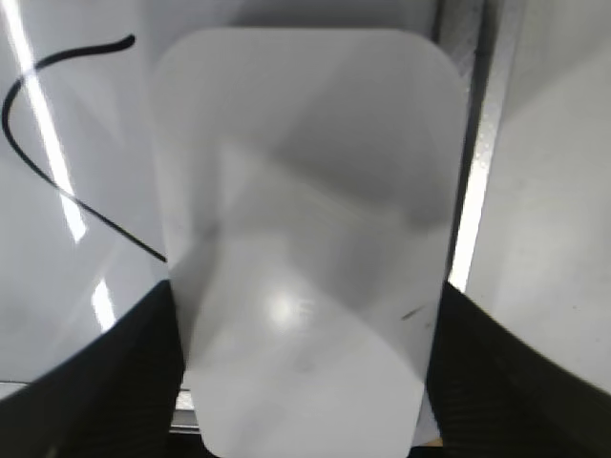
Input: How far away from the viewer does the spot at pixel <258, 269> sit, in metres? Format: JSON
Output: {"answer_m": 0.099}
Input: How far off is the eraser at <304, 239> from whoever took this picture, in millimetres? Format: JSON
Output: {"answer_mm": 95}
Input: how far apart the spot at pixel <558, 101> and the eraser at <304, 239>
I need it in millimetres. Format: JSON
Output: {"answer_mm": 79}
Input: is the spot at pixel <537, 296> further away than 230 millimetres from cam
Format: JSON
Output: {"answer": false}
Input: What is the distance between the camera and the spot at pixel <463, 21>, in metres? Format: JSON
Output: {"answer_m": 0.104}
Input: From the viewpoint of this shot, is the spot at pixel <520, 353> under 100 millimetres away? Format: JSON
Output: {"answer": true}
